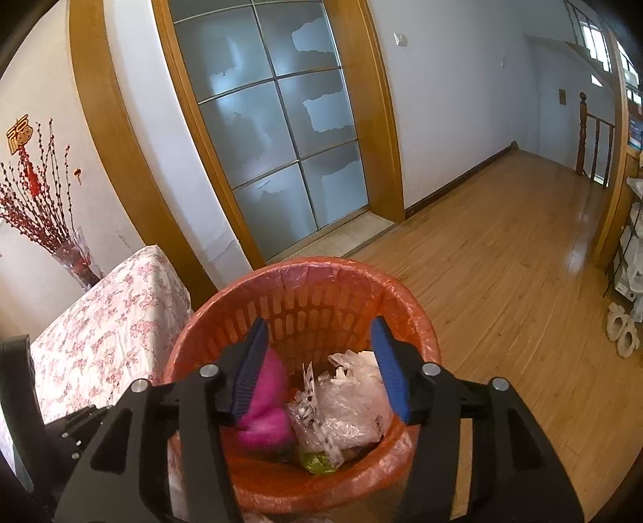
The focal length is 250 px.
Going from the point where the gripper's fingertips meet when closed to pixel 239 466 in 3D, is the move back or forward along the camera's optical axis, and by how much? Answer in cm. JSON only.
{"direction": "forward", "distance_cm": 4.7}

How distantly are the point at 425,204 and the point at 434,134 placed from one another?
0.529 m

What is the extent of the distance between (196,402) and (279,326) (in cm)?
30.2

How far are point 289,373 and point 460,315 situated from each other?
35.53 inches

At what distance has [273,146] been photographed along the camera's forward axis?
1226 millimetres

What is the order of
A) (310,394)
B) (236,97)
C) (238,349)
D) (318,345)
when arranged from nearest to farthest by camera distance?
(238,349) → (310,394) → (318,345) → (236,97)

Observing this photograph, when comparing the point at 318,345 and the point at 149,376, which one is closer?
the point at 149,376

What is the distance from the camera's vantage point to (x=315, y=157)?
1392mm

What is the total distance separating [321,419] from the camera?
28.3 centimetres

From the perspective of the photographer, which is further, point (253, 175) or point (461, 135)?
point (461, 135)

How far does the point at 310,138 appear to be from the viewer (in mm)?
1313

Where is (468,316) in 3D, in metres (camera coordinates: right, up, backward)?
(0.674, -0.240, -0.959)

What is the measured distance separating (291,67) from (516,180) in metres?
2.265

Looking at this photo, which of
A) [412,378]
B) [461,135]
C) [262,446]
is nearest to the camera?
[412,378]

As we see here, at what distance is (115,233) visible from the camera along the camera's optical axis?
717 mm

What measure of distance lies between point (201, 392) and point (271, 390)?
0.283 meters

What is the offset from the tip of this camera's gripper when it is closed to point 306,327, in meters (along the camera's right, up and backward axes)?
(-0.021, -0.062, -0.239)

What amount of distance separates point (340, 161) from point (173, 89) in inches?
43.44

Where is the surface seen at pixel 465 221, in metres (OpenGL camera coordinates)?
(1.006, 0.287, -1.474)

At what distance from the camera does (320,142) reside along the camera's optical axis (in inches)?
53.40

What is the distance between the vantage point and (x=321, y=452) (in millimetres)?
262

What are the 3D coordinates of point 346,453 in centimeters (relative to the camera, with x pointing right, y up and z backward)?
(3.6, -25.9, -26.2)

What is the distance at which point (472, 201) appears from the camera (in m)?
1.643

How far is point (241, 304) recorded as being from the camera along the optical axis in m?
0.314

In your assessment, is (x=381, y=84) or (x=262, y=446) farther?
(x=381, y=84)

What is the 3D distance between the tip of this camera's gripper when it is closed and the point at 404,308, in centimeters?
12.0

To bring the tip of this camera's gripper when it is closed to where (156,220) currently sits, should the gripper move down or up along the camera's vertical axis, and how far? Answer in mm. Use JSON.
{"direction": "up", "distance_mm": 200}
